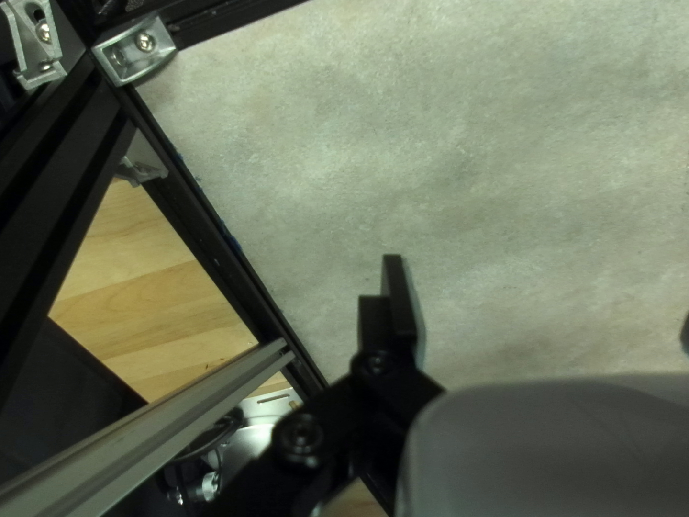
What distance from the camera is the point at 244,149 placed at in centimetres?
28.6

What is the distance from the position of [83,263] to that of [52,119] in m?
0.170

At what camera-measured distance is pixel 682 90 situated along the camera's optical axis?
28.4 cm

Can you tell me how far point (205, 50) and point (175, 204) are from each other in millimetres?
85

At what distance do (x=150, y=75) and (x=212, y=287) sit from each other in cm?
15.6

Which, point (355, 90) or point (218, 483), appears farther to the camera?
point (218, 483)

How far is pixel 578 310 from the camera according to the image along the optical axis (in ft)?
1.346

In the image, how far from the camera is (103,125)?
221 millimetres

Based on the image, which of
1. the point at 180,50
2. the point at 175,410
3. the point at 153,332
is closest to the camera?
the point at 175,410

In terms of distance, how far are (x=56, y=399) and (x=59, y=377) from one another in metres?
0.026

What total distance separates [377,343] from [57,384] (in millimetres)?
614

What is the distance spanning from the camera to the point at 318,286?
36.7 cm

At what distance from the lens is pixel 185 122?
0.271 meters

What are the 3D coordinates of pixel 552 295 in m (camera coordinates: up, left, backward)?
(-0.028, -0.158, -0.394)

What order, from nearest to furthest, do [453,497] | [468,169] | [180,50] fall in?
[453,497] → [180,50] → [468,169]

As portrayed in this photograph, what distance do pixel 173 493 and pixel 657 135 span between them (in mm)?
511

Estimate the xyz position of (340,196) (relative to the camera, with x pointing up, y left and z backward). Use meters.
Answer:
(0.038, 0.003, -0.313)

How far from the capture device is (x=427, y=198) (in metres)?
0.321

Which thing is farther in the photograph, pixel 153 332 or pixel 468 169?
pixel 153 332

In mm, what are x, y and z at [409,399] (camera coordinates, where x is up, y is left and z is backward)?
(-27, -12, -97)

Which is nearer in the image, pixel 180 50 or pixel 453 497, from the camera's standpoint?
pixel 453 497

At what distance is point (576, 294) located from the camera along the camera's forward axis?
39.6 centimetres

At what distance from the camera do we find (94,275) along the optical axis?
1.126ft
